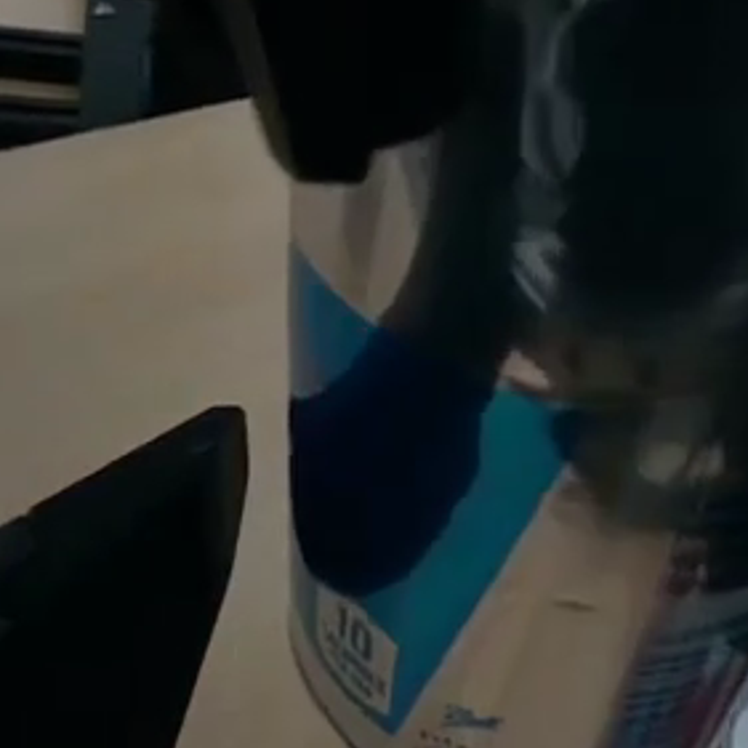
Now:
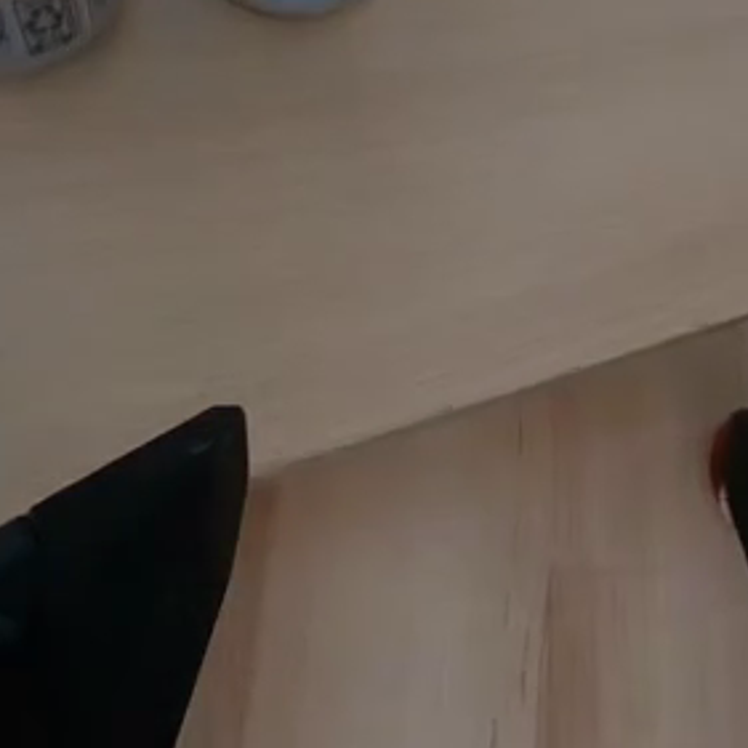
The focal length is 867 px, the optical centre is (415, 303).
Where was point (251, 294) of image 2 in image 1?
out of view
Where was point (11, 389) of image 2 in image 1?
out of view
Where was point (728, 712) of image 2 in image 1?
out of view
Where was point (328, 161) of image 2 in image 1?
out of view
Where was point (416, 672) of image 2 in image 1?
out of view
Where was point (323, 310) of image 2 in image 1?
out of view
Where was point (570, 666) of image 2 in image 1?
out of view
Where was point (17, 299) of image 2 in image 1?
out of view
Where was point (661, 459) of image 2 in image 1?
out of view
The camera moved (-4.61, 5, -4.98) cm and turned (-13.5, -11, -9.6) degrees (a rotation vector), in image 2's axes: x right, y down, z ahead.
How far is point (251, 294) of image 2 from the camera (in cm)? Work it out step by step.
Same point in image 1: out of view, so can't triangulate
Estimated depth: about 20.8 cm
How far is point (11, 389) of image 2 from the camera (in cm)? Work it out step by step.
Same point in image 1: out of view, so can't triangulate
Estimated depth: about 18.9 cm
